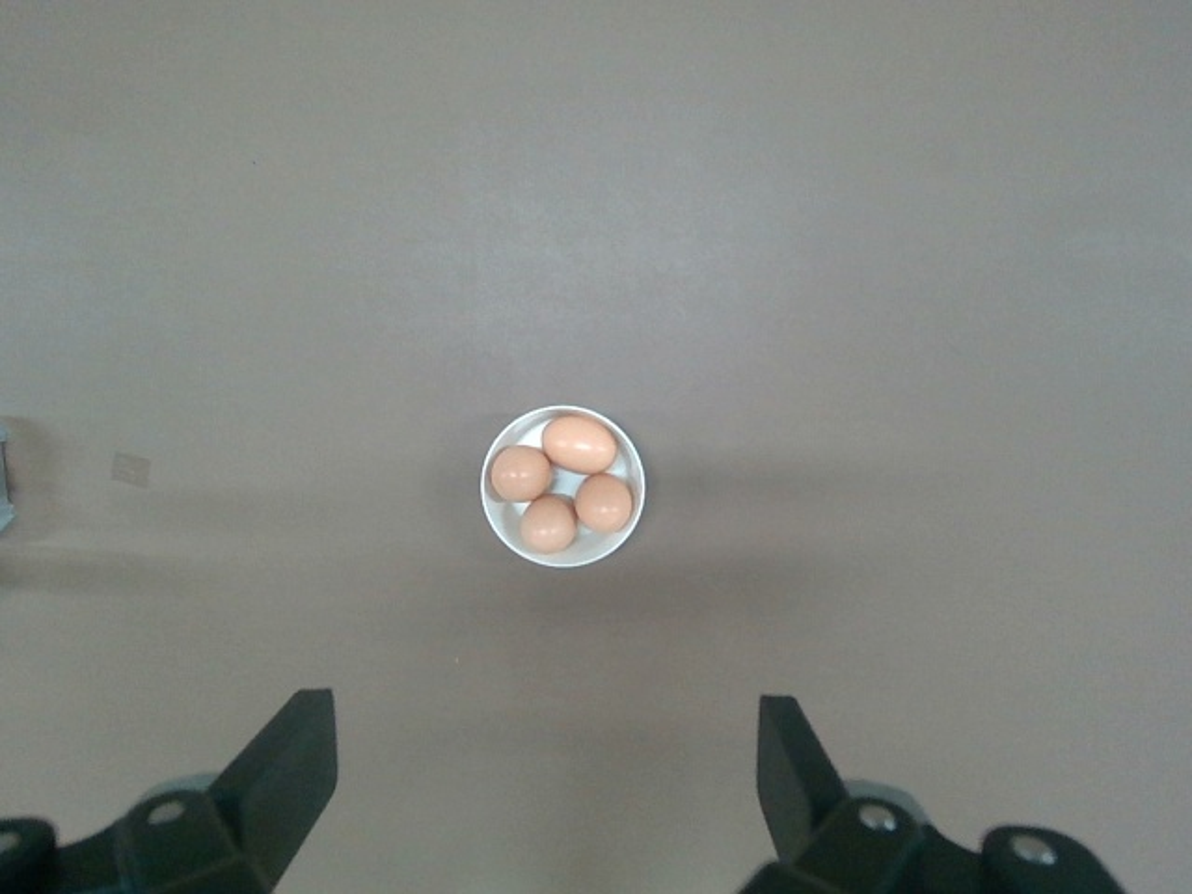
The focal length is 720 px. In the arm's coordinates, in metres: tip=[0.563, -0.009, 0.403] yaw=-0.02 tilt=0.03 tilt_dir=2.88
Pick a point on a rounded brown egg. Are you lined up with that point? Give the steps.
Rounded brown egg: pixel (602, 498)
Spot straight below the gripper: (594, 475)
Offset right in the image ≈ 0.006 m
Offset up in the image ≈ -0.015 m
Image right, in the arm's axes = (cos(yaw), sin(yaw)) = (cos(-0.02), sin(-0.02)) = (1.000, -0.020)
Image up, in the arm's axes = (-sin(yaw), cos(yaw)) = (0.020, 1.000)
Move = offset right × image right + offset up × image up = 0.006 × (1.000, -0.020) + (-0.015) × (0.020, 1.000) = (0.006, -0.015) m
Goal = tip + move = (0.563, -0.009) + (0.006, -0.015) = (0.569, -0.024) m
Distance to move = √(0.006² + (-0.015)²) = 0.016 m
Lined up (within 0.02 m)? 0.016 < 0.02, so yes
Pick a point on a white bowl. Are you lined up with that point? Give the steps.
White bowl: pixel (589, 548)
Spot straight below the gripper: (594, 475)
Offset right in the image ≈ -0.004 m
Offset up in the image ≈ -0.054 m
Image right, in the arm's axes = (cos(yaw), sin(yaw)) = (cos(-0.02), sin(-0.02)) = (1.000, -0.020)
Image up, in the arm's axes = (-sin(yaw), cos(yaw)) = (0.020, 1.000)
Move = offset right × image right + offset up × image up = -0.004 × (1.000, -0.020) + (-0.054) × (0.020, 1.000) = (-0.005, -0.054) m
Goal = tip + move = (0.563, -0.009) + (-0.005, -0.054) = (0.558, -0.063) m
Distance to move = √((-0.005)² + (-0.054)²) = 0.054 m
Lined up (within 0.02 m)? 0.054 ≥ 0.02, so no
